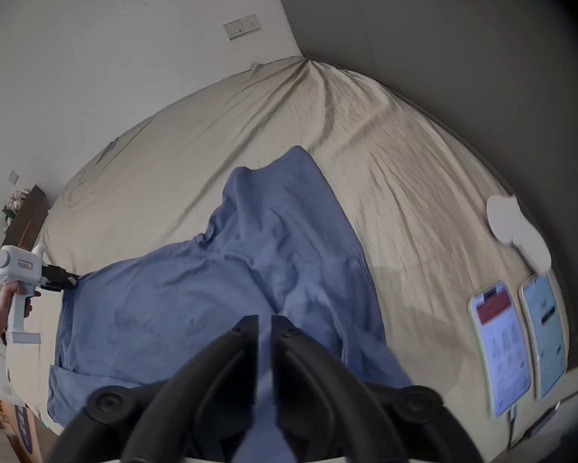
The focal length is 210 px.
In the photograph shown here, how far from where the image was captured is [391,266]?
0.22m

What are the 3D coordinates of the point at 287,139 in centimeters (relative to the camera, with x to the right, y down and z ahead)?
(0.1, -18.4, 40.0)

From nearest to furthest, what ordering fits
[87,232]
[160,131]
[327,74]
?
[87,232] → [327,74] → [160,131]

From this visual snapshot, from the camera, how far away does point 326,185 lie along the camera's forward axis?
30.3 centimetres

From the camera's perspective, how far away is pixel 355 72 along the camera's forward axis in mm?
535

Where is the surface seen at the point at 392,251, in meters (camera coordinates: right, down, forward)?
(0.122, 0.023, 0.231)

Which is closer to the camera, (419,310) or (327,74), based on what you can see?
(419,310)

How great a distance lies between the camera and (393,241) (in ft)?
0.78

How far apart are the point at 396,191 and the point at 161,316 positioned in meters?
0.38

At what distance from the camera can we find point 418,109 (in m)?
0.37

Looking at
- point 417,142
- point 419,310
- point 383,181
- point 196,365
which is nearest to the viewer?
point 196,365

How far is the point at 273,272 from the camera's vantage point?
24.1cm

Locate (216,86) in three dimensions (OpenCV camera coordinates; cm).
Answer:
(-35.2, -74.7, 86.9)

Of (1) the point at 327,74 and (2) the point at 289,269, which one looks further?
(1) the point at 327,74

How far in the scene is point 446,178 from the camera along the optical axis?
0.872 ft

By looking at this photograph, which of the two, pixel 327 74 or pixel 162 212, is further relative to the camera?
pixel 327 74

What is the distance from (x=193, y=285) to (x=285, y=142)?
0.31m

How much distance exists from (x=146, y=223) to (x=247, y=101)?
19.31 inches

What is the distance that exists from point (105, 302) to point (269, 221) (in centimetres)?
35.2

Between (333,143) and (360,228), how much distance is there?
18.7 cm

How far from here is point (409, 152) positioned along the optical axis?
0.31 meters

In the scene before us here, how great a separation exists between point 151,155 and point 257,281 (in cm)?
62.2

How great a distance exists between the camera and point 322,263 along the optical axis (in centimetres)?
23.4
